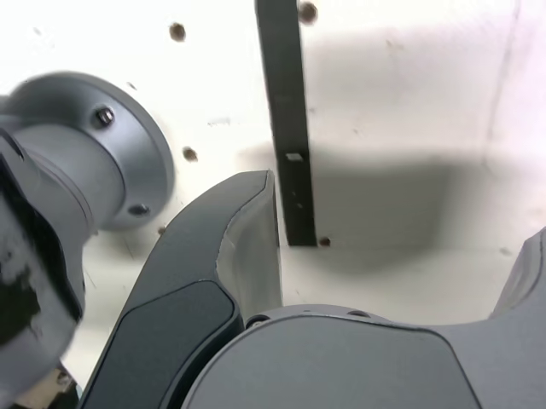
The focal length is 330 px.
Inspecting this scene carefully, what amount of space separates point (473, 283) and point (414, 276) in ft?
0.127

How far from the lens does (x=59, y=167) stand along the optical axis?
0.158 metres

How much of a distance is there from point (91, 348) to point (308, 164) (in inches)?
12.76

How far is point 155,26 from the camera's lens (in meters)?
0.164

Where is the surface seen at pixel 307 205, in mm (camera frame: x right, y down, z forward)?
(23, 1, 209)

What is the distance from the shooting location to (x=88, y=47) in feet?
0.573

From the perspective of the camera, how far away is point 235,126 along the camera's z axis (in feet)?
0.614

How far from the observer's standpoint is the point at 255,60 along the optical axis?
0.166 meters

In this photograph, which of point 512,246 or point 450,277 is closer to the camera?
point 512,246

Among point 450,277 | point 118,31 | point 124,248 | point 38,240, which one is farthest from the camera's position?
point 124,248

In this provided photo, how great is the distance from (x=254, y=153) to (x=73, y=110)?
10.1 centimetres

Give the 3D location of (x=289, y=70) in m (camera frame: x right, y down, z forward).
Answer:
(0.010, -0.067, 0.166)

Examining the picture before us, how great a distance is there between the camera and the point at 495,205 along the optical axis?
18.9 cm

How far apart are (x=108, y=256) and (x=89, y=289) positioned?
0.056 meters

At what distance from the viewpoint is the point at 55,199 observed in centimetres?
14.7

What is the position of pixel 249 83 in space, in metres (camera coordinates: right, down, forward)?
(-0.011, -0.063, 0.173)

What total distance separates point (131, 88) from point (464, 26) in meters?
0.167

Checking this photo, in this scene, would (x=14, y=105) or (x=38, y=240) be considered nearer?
(x=38, y=240)

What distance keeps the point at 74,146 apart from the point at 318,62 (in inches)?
5.19

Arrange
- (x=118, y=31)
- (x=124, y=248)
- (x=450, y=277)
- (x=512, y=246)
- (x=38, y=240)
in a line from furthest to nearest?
(x=124, y=248), (x=450, y=277), (x=512, y=246), (x=118, y=31), (x=38, y=240)

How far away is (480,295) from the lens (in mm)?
228

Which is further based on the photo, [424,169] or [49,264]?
[424,169]

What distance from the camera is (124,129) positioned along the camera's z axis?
0.184 meters
